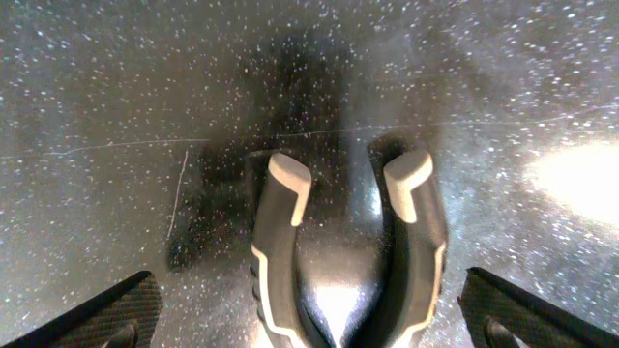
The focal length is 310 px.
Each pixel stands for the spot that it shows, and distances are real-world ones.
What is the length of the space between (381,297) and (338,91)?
68 mm

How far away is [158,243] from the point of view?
0.095m

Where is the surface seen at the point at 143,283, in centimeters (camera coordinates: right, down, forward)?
(-4.8, 3.2, 9.2)

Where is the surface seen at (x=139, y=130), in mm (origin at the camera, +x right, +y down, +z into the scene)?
(-45, -12, 85)

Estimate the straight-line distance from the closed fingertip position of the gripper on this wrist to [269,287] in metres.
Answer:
0.017

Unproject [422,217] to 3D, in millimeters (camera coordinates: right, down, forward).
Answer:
(30, 11, 80)

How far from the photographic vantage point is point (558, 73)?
0.084 metres

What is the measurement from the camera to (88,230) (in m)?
0.093

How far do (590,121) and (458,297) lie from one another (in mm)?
66

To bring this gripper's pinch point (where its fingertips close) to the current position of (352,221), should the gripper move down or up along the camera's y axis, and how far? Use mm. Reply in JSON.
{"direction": "up", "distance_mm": 22}

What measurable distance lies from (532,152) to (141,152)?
112 millimetres

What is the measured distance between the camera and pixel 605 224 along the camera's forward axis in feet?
0.323

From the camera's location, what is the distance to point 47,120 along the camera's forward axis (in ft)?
0.275

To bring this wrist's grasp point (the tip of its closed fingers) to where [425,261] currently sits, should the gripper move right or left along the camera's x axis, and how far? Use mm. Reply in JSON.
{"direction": "right", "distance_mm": 32}

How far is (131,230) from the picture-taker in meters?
0.094

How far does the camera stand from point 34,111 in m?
0.083

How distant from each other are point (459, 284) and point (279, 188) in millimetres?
73

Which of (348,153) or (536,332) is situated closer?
(536,332)

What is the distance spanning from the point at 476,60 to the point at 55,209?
12.5cm

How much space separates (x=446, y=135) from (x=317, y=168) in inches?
1.47

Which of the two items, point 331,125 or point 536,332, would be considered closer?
point 536,332

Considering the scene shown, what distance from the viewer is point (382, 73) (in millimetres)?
82

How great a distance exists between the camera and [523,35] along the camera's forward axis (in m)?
0.081

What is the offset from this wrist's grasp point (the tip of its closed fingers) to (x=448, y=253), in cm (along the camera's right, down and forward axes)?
(4.6, -1.1, 0.3)
